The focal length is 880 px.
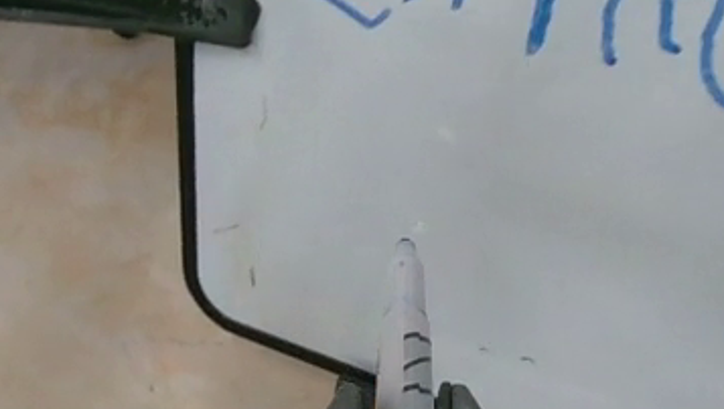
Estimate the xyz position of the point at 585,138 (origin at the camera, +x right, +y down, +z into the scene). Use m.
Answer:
(0.056, -0.016, 0.217)

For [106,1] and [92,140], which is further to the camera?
[92,140]

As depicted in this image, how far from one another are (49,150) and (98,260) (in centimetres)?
5.8

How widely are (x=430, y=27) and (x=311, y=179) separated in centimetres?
6.2

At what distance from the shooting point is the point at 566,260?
233 millimetres

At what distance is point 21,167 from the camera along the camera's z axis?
0.381 m

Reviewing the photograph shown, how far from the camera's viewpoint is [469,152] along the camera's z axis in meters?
0.234

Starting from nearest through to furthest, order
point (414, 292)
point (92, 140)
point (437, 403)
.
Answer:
point (437, 403) < point (414, 292) < point (92, 140)

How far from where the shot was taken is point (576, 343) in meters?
0.243

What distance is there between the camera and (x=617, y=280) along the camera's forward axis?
0.229 metres

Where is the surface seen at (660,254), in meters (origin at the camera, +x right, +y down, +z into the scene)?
(0.077, 0.013, 0.220)

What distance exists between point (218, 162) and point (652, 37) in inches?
5.34

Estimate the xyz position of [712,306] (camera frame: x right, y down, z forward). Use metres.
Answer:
(0.091, 0.026, 0.219)

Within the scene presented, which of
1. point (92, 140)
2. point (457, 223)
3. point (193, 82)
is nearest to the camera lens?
point (457, 223)

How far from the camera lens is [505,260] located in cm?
24.3

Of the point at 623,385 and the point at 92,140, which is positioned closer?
the point at 623,385

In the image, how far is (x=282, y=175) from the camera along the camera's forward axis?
266 millimetres

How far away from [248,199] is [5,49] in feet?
0.640

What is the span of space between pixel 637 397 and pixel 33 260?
0.242 meters

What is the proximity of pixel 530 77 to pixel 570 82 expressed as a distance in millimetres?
10

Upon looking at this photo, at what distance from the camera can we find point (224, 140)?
0.886ft

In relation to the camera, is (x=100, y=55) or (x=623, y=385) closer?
(x=623, y=385)

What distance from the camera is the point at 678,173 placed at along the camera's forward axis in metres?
0.209
